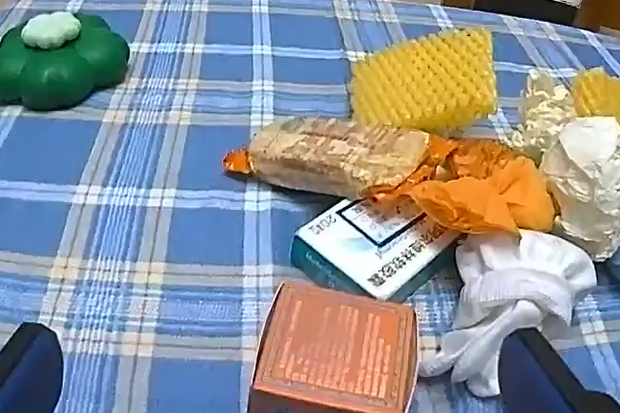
the teal-and-white box seen at (367, 250) or the blue plaid table seen at (149, 206) nearer camera	the teal-and-white box
the biscuit pack seen at (339, 154) end-to-end length	16.1 centimetres
distance from camera to the biscuit pack seen at (339, 154)	26.6 centimetres
measured distance the teal-and-white box seen at (367, 250) to the blue plaid table seen at (149, 206)	10.9 centimetres
farther from lens, the orange carton seen at (334, 385) or the orange wrapper seen at (480, 193)	the orange wrapper
